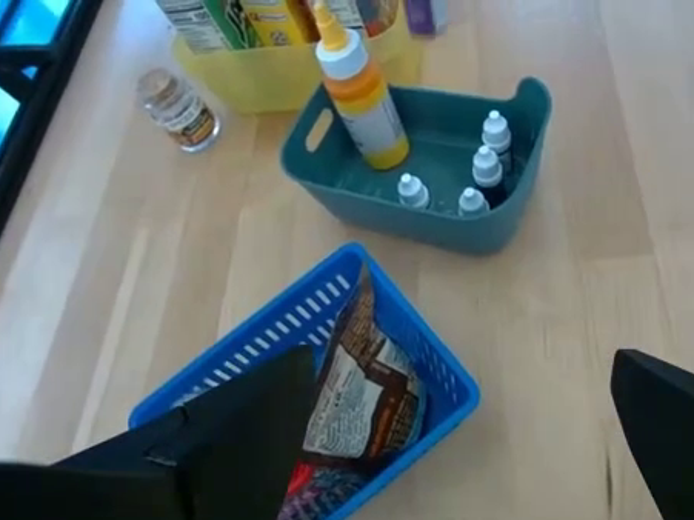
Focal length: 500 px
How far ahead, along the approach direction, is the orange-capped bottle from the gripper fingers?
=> Close to 22.5 centimetres.
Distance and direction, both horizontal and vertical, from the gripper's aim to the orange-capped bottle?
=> Just 4.6 centimetres to the left and 5.9 centimetres up.
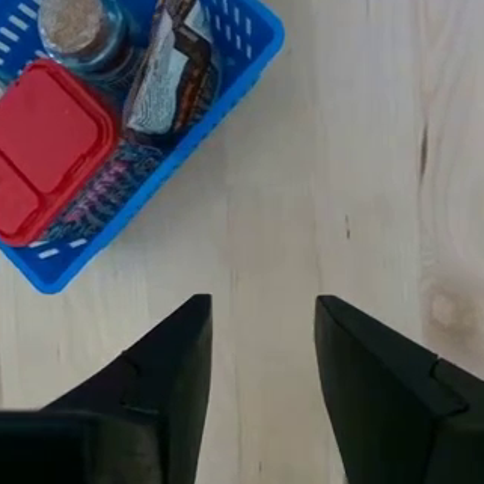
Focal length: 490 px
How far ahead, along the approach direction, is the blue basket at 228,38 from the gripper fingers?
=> Close to 15.3 centimetres.
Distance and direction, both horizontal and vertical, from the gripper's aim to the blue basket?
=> Just 0.5 centimetres to the left and 6.3 centimetres up.
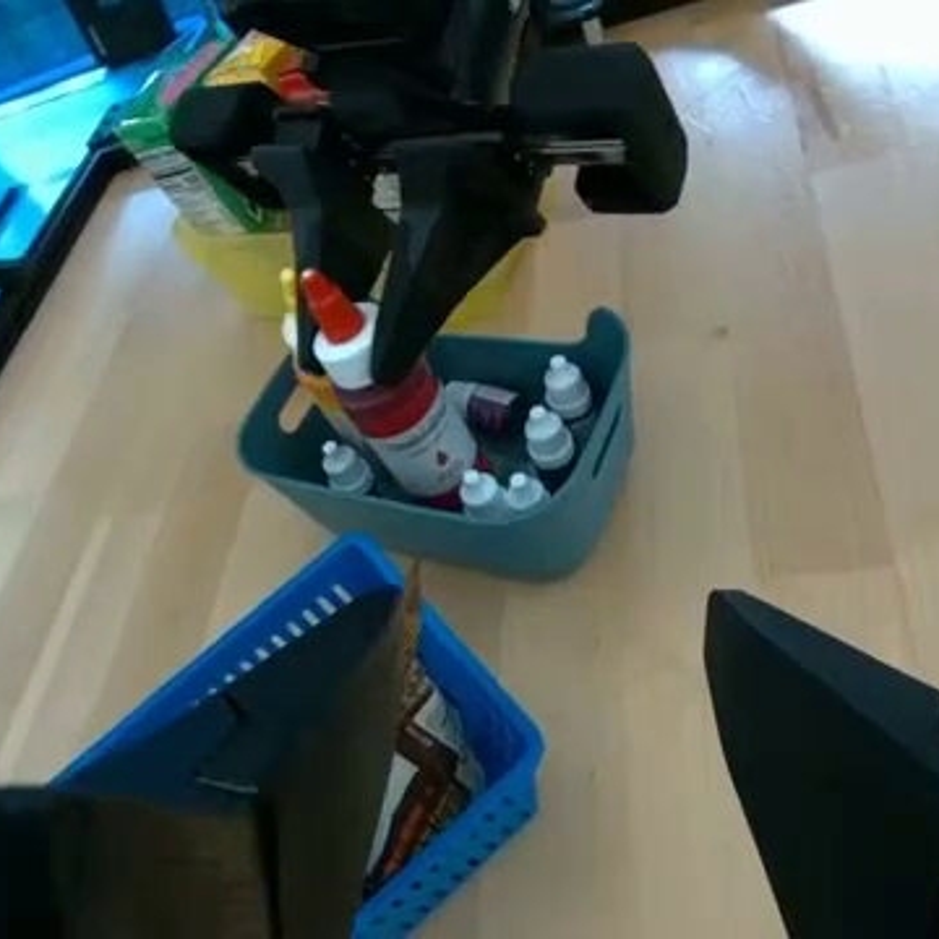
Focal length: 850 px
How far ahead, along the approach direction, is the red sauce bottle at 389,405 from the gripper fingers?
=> Close to 18.8 centimetres.
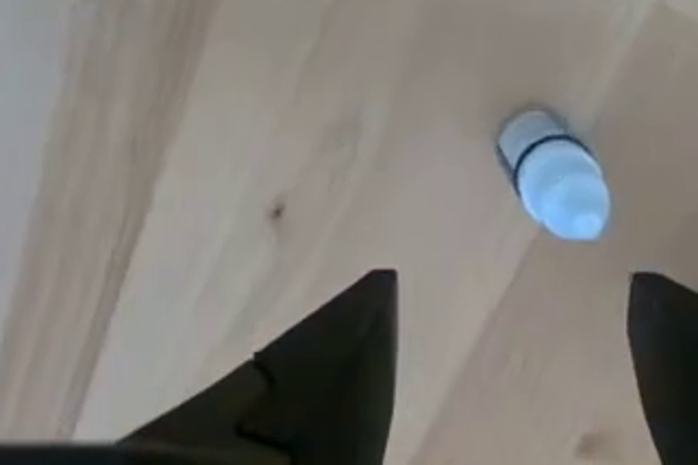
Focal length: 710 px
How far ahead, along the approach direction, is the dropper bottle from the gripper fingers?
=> Close to 3.9 centimetres.
